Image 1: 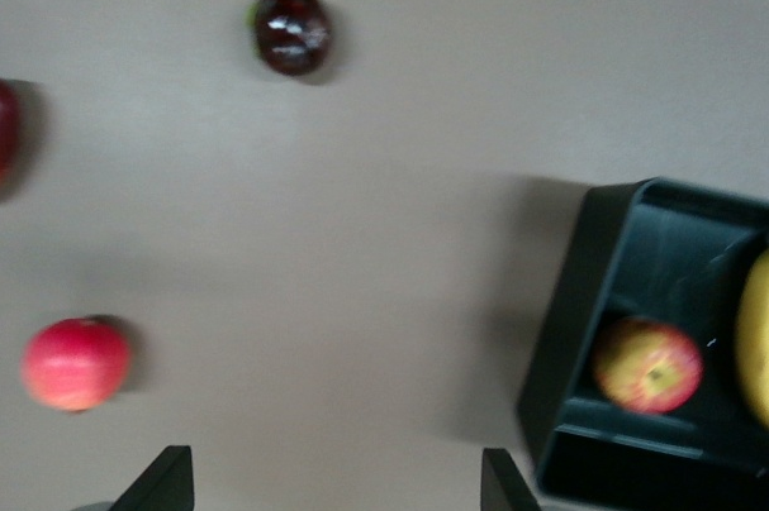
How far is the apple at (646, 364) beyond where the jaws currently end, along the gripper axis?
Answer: Approximately 20.7 centimetres.
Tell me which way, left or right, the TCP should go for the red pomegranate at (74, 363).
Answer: Left.
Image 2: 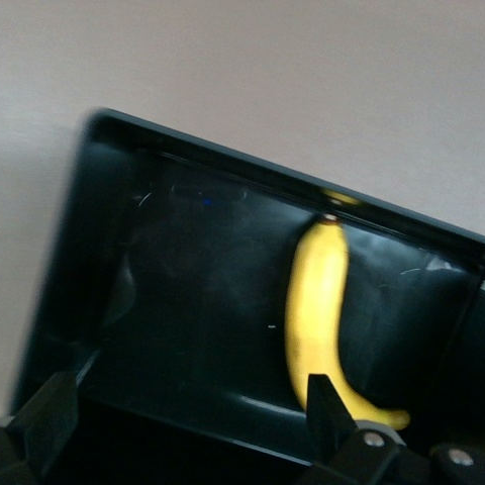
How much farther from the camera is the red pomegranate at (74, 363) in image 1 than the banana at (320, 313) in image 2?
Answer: 11.1 centimetres.
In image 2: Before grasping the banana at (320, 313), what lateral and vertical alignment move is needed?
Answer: Right: 8.7 centimetres / up: 0.2 centimetres.
